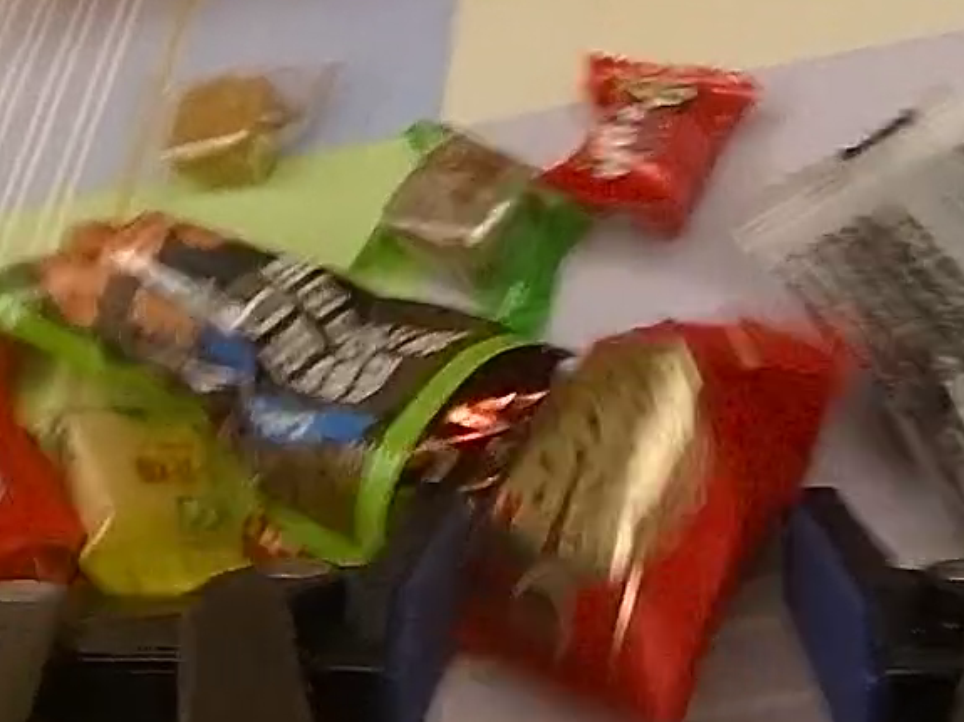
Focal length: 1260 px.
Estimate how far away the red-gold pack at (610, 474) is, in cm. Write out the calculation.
True size ~ 3.0 cm
Edge pixels: (525, 430), (754, 549)
Size in the image = sqrt((754 - 525)**2 + (549 - 430)**2) = 258 px
Depth = focal length * true size / size in the image = 1260 * 3.0 / 258 = 14.7 cm
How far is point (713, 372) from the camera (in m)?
0.148
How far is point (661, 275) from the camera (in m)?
0.212
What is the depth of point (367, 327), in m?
0.190
